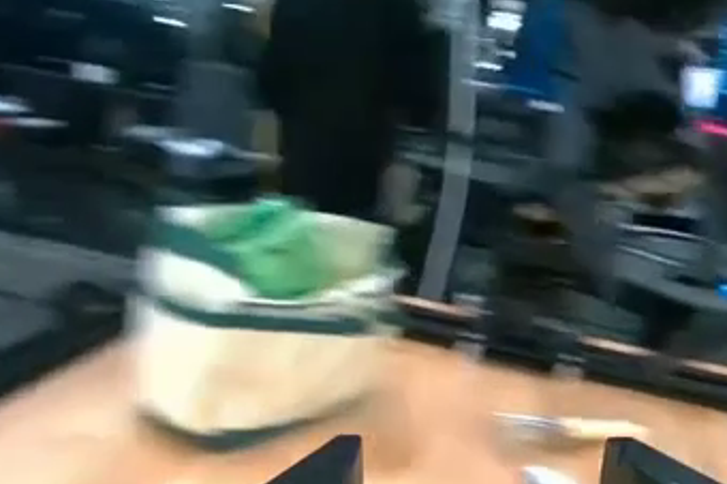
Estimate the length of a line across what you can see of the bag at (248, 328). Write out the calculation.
Physical span ~ 18.2 cm
Opposite edges: (132, 317), (385, 341)
Apparent span = sqrt((385 - 132)**2 + (341 - 317)**2) = 254 px
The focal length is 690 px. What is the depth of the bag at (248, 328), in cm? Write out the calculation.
Distance from the camera = focal length * physical span / apparent span = 690 * 18.2 / 254 = 49.4 cm
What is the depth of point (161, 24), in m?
2.898
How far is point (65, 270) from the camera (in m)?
3.248
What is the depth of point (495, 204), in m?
1.385
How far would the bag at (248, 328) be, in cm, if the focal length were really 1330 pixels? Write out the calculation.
Distance from the camera = focal length * physical span / apparent span = 1330 * 18.2 / 254 = 95.3 cm
